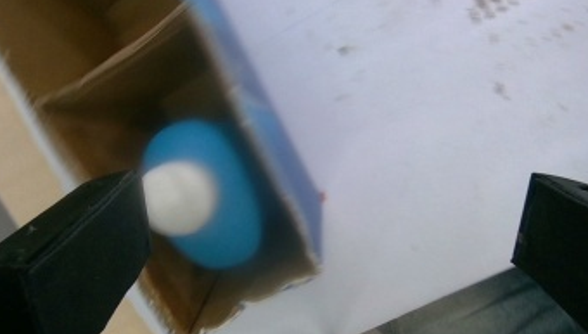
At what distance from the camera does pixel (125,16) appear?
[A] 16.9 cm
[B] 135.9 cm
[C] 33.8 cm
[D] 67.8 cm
[C]
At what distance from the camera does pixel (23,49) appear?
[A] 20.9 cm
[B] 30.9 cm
[A]
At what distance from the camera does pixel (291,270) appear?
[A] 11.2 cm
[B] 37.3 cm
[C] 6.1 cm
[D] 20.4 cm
[D]
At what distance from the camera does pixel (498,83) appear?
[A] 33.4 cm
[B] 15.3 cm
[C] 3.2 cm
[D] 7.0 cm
[A]
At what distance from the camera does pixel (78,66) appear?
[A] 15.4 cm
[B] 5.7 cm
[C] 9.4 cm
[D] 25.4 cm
[D]
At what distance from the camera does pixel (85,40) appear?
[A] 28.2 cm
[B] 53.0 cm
[A]
